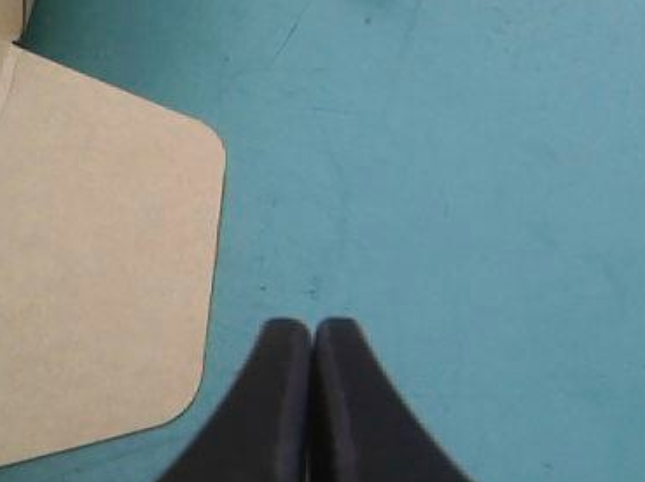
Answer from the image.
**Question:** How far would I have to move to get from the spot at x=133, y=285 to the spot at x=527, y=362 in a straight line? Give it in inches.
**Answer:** 6.3 inches

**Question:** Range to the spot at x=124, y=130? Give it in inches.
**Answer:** 14.6 inches

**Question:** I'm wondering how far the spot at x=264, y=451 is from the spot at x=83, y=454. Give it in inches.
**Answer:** 10.1 inches

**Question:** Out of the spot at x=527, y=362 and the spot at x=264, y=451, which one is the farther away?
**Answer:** the spot at x=527, y=362

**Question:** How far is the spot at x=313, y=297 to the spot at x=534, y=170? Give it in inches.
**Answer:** 4.6 inches

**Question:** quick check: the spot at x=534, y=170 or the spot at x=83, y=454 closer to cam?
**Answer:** the spot at x=83, y=454

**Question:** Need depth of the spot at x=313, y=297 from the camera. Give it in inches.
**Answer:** 13.9 inches

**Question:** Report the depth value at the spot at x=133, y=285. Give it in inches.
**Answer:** 13.7 inches

